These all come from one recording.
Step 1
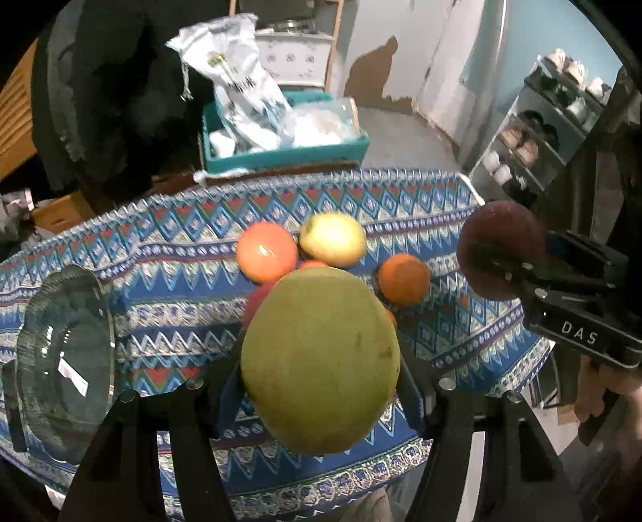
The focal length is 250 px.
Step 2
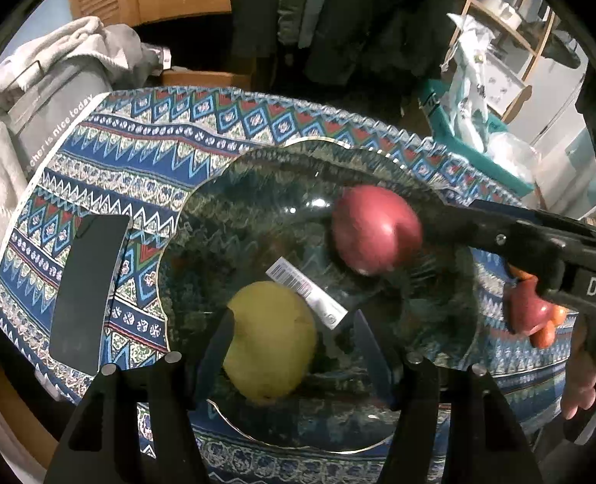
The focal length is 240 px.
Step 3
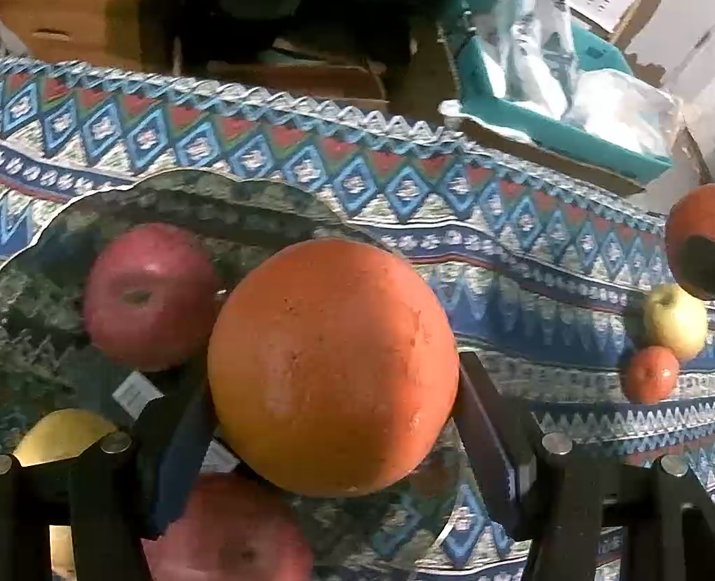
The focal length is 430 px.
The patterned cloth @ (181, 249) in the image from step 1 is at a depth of 0.262 metres.
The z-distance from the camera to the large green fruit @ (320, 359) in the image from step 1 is 0.071 metres.
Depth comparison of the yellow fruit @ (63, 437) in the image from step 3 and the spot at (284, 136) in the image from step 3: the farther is the spot at (284, 136) in the image from step 3.
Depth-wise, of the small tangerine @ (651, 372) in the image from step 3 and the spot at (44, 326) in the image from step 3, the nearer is the spot at (44, 326) in the image from step 3.
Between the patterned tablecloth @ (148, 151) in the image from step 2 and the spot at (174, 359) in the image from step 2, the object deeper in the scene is the patterned tablecloth @ (148, 151) in the image from step 2.
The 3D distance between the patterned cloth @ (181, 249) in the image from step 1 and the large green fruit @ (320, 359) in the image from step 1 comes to 0.259 metres.
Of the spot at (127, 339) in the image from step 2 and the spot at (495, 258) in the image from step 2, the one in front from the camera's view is the spot at (127, 339) in the image from step 2.
